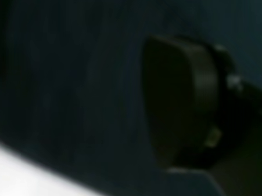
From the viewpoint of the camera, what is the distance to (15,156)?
149mm

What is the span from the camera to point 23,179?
0.154m

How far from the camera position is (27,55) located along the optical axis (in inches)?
5.70

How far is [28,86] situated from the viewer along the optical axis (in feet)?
0.485

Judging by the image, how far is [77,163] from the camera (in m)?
0.179

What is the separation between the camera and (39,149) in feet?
0.522

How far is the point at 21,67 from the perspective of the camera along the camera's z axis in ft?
0.473
